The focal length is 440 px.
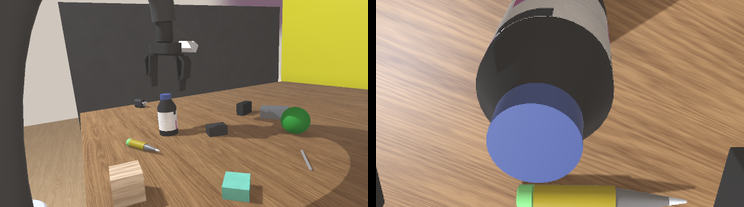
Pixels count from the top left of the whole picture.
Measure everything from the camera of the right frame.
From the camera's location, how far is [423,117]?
0.265 meters

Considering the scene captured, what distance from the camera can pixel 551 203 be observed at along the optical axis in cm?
27.1

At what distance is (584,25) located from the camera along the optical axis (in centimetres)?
16.3

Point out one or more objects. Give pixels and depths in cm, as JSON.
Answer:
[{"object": "marker", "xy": [586, 200], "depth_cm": 26.9}, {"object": "bottle", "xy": [547, 78], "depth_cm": 14.0}]

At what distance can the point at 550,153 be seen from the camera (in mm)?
135

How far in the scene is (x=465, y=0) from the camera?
22.6cm

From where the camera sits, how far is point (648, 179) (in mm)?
279

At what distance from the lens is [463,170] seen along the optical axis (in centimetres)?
28.5

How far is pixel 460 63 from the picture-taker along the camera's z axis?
245 mm

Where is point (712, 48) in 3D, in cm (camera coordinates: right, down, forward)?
(8.0, -2.9, 23.2)
